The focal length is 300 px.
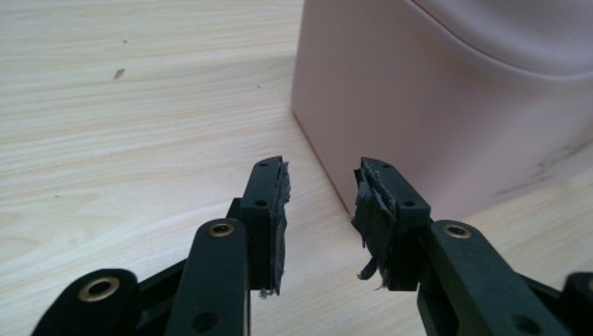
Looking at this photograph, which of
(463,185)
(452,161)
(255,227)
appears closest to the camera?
(255,227)

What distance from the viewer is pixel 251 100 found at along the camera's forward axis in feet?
0.847

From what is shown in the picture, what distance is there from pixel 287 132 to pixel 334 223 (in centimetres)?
8.4

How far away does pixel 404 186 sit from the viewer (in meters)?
0.087

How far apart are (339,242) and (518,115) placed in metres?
0.115

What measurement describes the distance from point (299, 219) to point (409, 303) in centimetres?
7.8

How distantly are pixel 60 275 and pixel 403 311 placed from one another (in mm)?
183

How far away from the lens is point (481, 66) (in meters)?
0.084

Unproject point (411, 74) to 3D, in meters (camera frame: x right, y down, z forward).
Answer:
(0.040, -0.032, 0.104)

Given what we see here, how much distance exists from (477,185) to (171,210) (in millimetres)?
175

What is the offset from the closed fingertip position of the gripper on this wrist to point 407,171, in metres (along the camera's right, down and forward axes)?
(0.041, -0.006, 0.024)

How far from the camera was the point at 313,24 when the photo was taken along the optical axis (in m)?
0.188

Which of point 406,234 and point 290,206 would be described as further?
point 290,206

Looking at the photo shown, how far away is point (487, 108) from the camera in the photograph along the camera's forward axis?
0.107m

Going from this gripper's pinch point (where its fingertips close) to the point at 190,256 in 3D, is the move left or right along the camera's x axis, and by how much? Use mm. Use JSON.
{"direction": "left", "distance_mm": 31}

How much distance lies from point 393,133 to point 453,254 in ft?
0.263

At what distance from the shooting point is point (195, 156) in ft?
0.698

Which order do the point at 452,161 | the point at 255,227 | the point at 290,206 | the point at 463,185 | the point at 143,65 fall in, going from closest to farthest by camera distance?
the point at 255,227
the point at 452,161
the point at 463,185
the point at 290,206
the point at 143,65

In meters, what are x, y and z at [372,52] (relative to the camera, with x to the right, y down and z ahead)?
(0.033, -0.051, 0.132)

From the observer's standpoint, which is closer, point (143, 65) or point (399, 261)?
point (399, 261)

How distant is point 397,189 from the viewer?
0.085m

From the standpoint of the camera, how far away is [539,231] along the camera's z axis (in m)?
0.215

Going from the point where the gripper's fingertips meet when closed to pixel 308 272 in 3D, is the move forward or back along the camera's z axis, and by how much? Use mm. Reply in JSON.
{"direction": "forward", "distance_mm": 59}

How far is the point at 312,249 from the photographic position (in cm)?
18.1

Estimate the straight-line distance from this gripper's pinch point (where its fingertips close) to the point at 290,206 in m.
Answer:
0.087

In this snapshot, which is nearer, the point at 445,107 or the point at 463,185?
the point at 445,107

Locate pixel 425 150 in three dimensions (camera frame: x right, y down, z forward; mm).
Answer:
(50, -7, 117)
